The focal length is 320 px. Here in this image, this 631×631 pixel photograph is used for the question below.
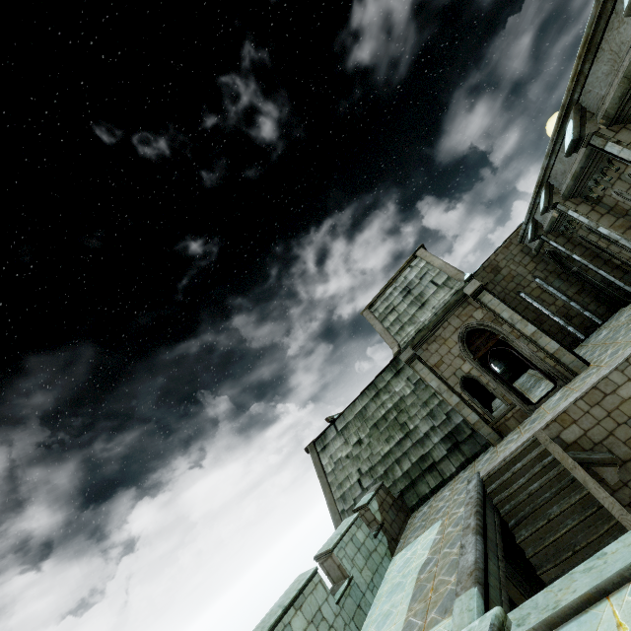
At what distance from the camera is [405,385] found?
1638 centimetres

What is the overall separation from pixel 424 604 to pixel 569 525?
4227 millimetres

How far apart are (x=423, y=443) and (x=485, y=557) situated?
8.11m

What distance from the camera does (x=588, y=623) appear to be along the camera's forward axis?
11.0ft

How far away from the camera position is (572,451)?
9.09 metres

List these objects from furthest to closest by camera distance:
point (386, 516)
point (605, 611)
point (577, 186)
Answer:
point (386, 516)
point (577, 186)
point (605, 611)

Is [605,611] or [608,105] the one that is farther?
[608,105]

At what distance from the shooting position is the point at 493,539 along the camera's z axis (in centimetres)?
749

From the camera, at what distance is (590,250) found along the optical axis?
12.3m

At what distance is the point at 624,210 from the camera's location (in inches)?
363

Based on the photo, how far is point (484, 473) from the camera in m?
10.1

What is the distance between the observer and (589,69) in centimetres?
631

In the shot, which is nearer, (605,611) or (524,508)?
(605,611)

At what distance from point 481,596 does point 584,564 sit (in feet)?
6.74

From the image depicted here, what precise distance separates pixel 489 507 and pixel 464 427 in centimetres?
458

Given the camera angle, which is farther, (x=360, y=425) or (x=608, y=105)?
(x=360, y=425)

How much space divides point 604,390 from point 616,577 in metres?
7.39

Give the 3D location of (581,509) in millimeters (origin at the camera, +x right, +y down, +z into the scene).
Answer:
(6517, 4752, 7738)

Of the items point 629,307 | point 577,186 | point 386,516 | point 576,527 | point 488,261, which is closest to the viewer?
point 576,527

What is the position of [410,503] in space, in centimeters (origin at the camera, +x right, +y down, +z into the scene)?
(408, 806, 1354)

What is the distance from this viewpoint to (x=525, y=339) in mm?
11797

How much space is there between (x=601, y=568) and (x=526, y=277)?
15.2m

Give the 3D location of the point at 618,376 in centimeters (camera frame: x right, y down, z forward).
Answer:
(846, 169, 880)
